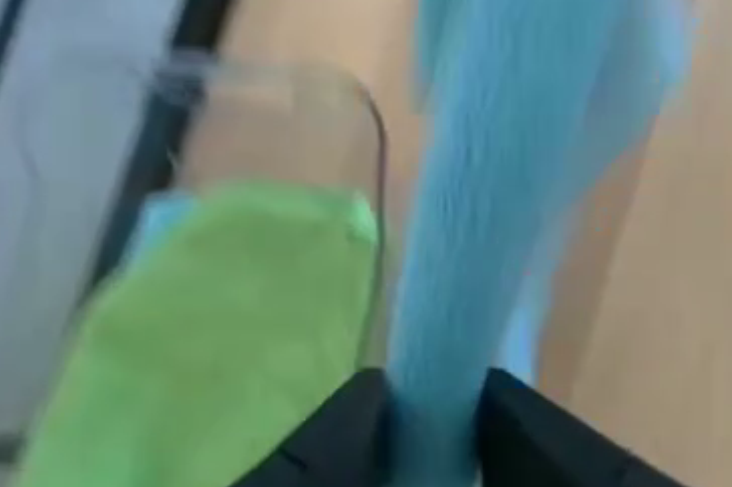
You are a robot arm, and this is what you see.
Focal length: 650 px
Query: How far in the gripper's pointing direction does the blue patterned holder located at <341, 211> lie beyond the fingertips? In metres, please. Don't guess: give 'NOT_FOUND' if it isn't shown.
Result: NOT_FOUND
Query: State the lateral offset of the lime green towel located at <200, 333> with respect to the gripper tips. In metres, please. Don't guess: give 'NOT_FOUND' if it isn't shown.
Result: left: 0.092 meters
